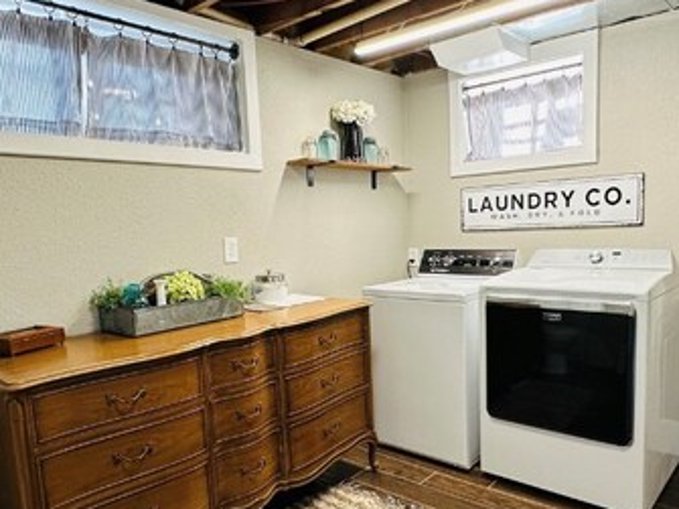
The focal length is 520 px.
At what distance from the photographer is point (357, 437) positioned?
2528mm

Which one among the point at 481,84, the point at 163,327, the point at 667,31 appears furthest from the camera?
the point at 481,84

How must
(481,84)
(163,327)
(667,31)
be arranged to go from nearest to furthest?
(163,327) → (667,31) → (481,84)

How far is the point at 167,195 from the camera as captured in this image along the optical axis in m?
2.45

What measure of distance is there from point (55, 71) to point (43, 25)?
18 centimetres

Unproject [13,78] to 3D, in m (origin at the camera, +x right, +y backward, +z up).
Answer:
(-1.26, -2.11, 0.67)

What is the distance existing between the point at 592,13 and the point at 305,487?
9.34 feet

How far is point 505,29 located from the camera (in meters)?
2.72

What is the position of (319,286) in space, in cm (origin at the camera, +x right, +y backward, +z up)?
(-12, -315, -21)

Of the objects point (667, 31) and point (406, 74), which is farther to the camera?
point (406, 74)

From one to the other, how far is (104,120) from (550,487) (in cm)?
259

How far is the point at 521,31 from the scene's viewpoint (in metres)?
2.89

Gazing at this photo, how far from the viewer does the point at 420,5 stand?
2.74 meters

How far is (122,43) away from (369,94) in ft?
5.16

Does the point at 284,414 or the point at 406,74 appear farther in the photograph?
the point at 406,74

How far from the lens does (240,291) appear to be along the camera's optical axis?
2439mm

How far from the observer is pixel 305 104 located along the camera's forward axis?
3.07m

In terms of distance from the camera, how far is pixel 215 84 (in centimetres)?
272

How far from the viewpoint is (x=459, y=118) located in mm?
3407

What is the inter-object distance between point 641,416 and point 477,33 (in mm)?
1974

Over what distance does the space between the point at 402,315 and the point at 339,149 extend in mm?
1084

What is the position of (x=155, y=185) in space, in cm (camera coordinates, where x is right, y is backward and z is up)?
(-83, -241, 30)

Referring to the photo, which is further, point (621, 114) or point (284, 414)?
point (621, 114)
